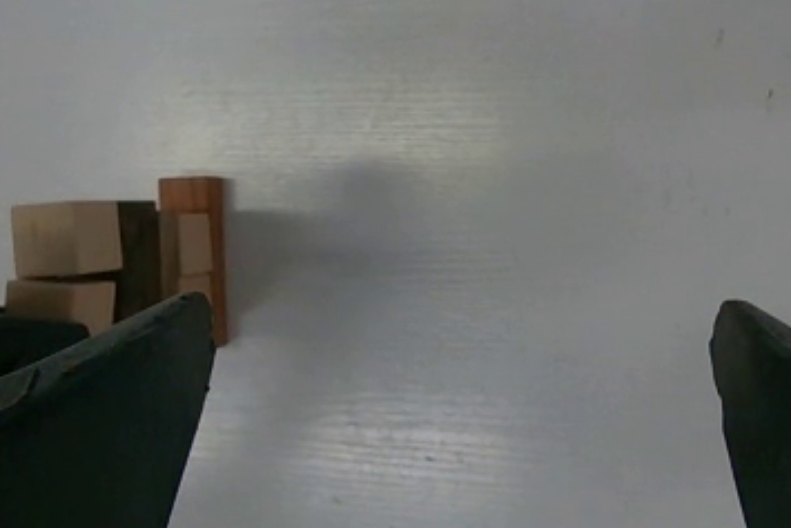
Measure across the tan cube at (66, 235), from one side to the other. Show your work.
Physical size ~ 2.8 cm
Opposite edges: (64, 204), (69, 275)
Apparent size = sqrt((69 - 64)**2 + (275 - 204)**2) = 71 px
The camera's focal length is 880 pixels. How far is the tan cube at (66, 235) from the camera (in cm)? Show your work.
Depth = focal length * physical size / apparent size = 880 * 2.8 / 71 = 34.7 cm
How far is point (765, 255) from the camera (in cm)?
40.8
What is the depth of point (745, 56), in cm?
40.9
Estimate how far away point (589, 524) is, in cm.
42.6
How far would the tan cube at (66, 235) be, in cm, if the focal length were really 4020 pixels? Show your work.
Depth = focal length * physical size / apparent size = 4020 * 2.8 / 71 = 158.5 cm
